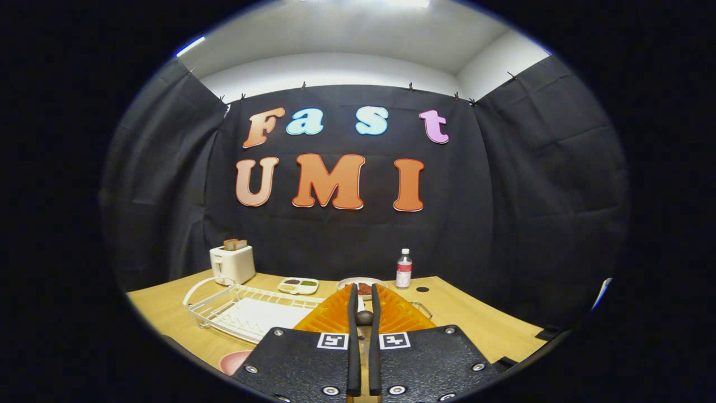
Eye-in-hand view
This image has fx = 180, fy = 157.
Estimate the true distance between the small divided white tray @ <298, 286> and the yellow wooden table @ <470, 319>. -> 24.7 inches
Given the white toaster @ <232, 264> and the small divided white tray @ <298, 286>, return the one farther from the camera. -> the small divided white tray
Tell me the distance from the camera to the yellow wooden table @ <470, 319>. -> 14.0 inches
